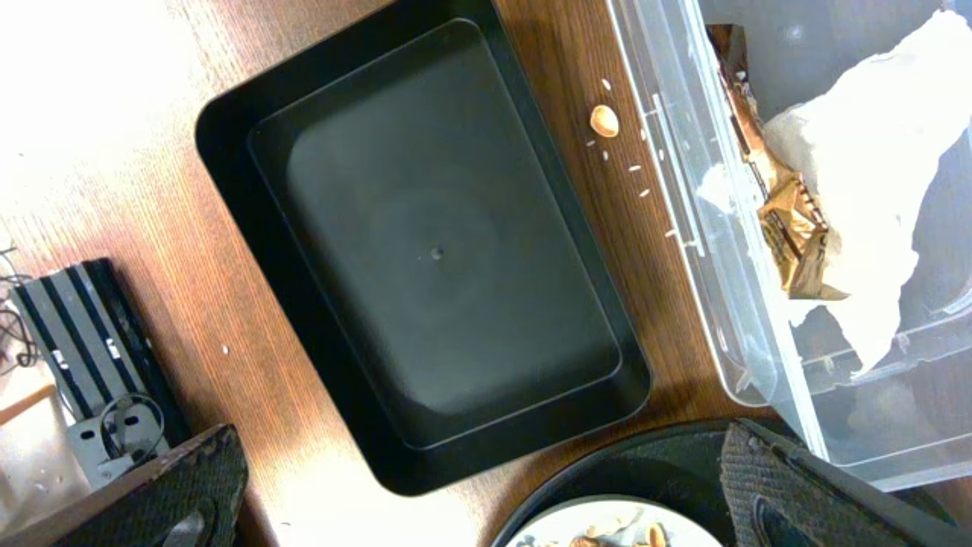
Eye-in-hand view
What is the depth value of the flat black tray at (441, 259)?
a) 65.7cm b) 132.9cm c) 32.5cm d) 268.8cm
c) 32.5cm
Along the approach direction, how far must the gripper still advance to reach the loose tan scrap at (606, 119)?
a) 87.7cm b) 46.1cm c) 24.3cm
c) 24.3cm
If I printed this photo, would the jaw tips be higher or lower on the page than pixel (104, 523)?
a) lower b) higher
b) higher
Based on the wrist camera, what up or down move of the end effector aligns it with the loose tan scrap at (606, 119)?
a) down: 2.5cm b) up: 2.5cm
b) up: 2.5cm
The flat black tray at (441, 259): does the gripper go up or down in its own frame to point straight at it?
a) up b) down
b) down
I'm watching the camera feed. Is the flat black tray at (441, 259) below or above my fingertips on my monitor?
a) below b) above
b) above
